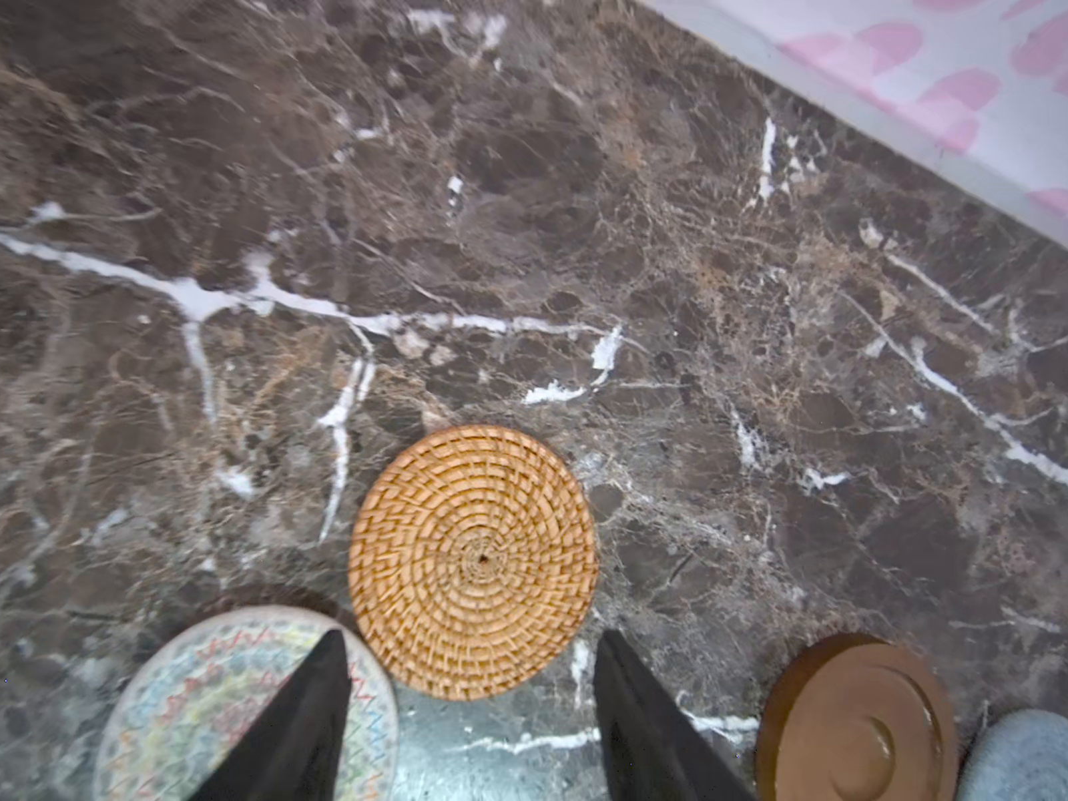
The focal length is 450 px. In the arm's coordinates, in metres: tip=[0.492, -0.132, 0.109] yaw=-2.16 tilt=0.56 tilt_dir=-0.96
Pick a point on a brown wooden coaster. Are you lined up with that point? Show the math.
Brown wooden coaster: at (856, 738)
Spot straight below the gripper: (420, 543)
Error right in the picture ≈ 0.213 m
Error up in the picture ≈ -0.099 m
Picture right, in the arm's axes = (cos(yaw), sin(yaw)) = (cos(-2.16), sin(-2.16)) = (-0.556, -0.831)
Picture up, in the arm's axes = (-sin(yaw), cos(yaw)) = (0.831, -0.556)
Move = error right * picture right + error up * picture up = 0.213 * (-0.556, -0.831) + (-0.099) * (0.831, -0.556) = (-0.201, -0.122) m
Target = tip + move = (0.492, -0.132) + (-0.201, -0.122) = (0.291, -0.254) m
Distance to move = sqrt((-0.201)^2 + (-0.122)^2) = 0.235 m
Lined up (within 0.02 m)? 0.235 >= 0.02, so no
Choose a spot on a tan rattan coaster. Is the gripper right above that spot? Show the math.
Tan rattan coaster: at (474, 538)
Spot straight below the gripper: (420, 543)
Error right in the picture ≈ 0.022 m
Error up in the picture ≈ 0.001 m
Picture right, in the arm's axes = (cos(yaw), sin(yaw)) = (cos(-2.16), sin(-2.16)) = (-0.556, -0.831)
Picture up, in the arm's axes = (-sin(yaw), cos(yaw)) = (0.831, -0.556)
Move = error right * picture right + error up * picture up = 0.022 * (-0.556, -0.831) + 0.001 * (0.831, -0.556) = (-0.011, -0.019) m
Target = tip + move = (0.492, -0.132) + (-0.011, -0.019) = (0.481, -0.151) m
Distance to move = sqrt((-0.011)^2 + (-0.019)^2) = 0.022 m
Lined up (within 0.02 m)? 0.022 >= 0.02, so no
